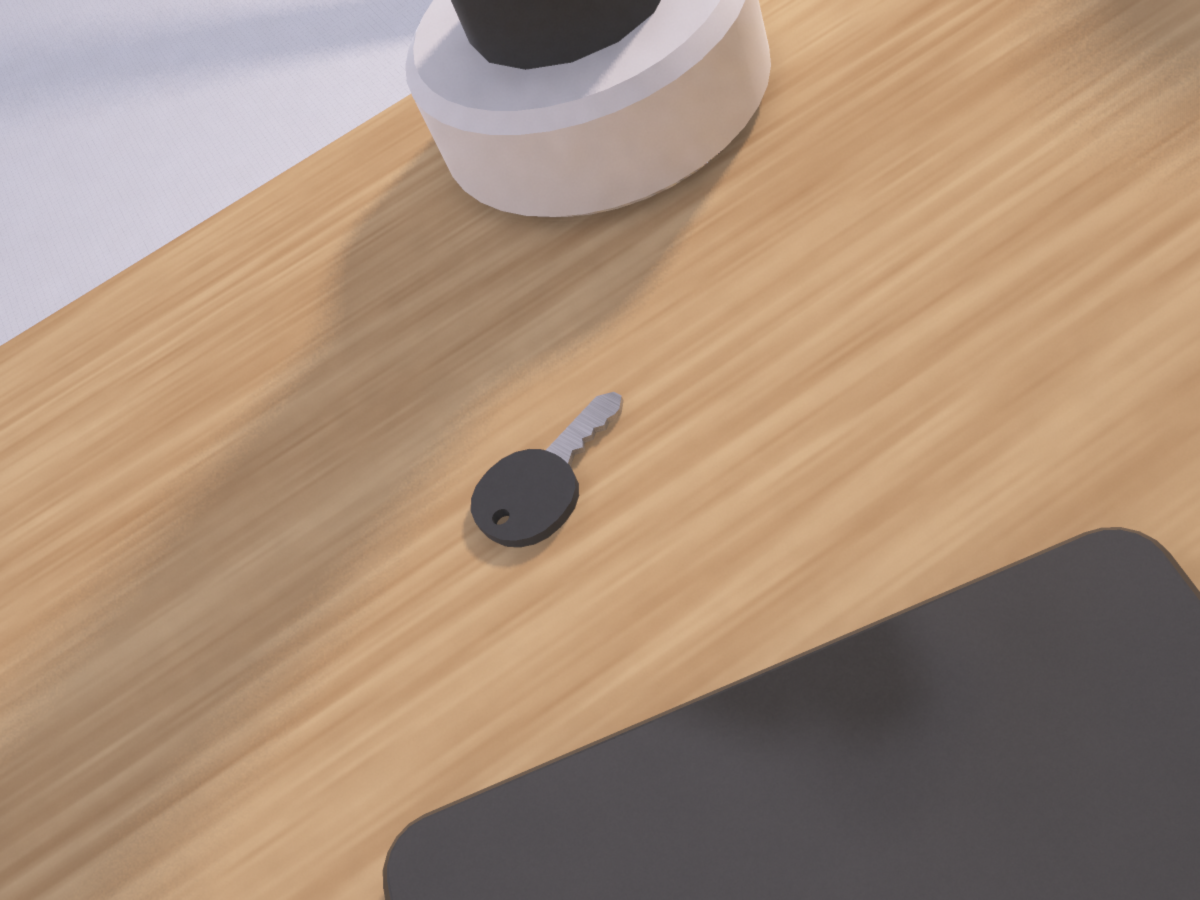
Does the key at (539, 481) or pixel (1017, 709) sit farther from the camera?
key at (539, 481)
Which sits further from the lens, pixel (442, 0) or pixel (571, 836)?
pixel (442, 0)
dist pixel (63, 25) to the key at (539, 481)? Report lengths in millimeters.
2620
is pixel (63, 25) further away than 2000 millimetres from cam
Yes.
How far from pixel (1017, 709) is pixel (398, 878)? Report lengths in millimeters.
110
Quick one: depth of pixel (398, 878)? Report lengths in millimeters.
217
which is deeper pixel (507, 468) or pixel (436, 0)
pixel (436, 0)
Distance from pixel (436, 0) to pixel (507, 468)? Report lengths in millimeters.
145
